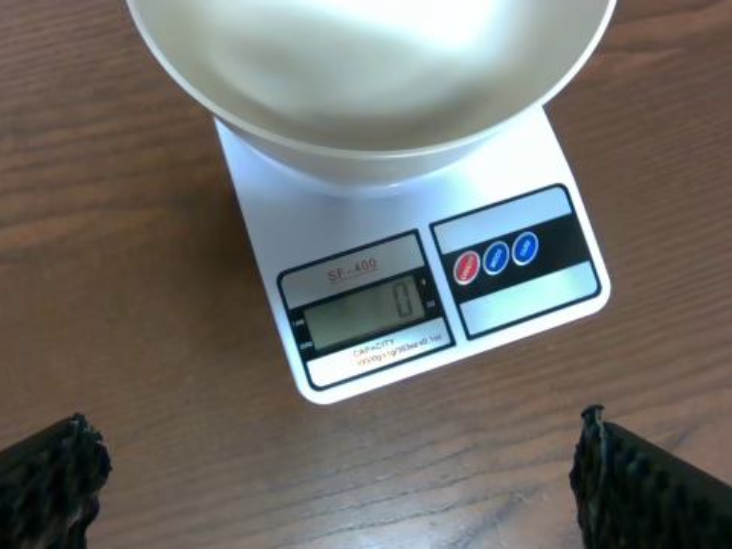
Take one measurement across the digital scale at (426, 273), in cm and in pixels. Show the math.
True size ≈ 15.0 cm
Edges: (259, 268), (569, 169)
Size in pixels = √((569 - 259)² + (268 - 169)²) = 325 px
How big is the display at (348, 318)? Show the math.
True size ≈ 5.1 cm
Edges: (310, 331), (419, 295)
Size in pixels = √((419 - 310)² + (331 - 295)²) = 115 px
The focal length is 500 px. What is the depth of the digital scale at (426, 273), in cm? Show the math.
Distance = focal length × true size / size in pixels = 500 × 15.0 / 325 = 23.1 cm
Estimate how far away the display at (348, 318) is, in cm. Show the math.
Distance = focal length × true size / size in pixels = 500 × 5.1 / 115 = 22.2 cm
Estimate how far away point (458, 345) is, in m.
0.22
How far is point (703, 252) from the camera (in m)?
0.25
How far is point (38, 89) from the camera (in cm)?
26.0
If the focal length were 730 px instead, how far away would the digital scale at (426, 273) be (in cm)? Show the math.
Distance = focal length × true size / size in pixels = 730 × 15.0 / 325 = 33.7 cm
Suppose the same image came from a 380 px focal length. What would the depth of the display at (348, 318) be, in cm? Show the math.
Distance = focal length × true size / size in pixels = 380 × 5.1 / 115 = 16.9 cm
